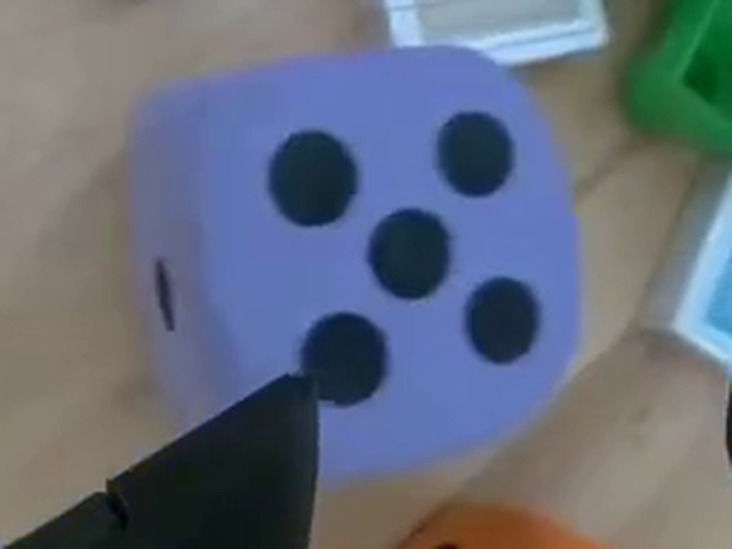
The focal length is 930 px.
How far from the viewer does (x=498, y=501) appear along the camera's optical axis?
267mm

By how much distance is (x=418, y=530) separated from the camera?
10.15 inches

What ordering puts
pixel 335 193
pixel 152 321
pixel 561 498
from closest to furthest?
pixel 335 193, pixel 152 321, pixel 561 498

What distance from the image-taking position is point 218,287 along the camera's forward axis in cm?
15.8

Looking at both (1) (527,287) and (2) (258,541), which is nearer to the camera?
(2) (258,541)

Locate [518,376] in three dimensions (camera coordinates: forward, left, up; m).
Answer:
(0.178, -0.030, -0.020)

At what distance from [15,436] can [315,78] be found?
0.116m

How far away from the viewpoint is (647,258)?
286mm

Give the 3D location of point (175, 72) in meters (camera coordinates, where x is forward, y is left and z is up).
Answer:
(0.234, 0.047, 0.051)

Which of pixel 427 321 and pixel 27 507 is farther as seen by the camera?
pixel 27 507

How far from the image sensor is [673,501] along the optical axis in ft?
0.952

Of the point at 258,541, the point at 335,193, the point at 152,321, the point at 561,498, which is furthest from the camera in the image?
the point at 561,498

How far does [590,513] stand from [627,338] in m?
0.054

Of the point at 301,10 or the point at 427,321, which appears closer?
the point at 427,321

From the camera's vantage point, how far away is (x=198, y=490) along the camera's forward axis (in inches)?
3.01

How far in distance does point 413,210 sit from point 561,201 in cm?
3.3

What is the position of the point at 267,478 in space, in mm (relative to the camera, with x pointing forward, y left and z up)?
(86, 9, -19)

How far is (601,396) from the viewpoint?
0.280 meters

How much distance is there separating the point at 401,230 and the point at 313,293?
0.067 feet

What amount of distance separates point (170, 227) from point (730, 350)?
7.02 inches

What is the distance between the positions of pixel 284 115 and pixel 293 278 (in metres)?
0.029

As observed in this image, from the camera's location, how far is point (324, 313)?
0.163 m

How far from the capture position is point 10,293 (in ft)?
0.725
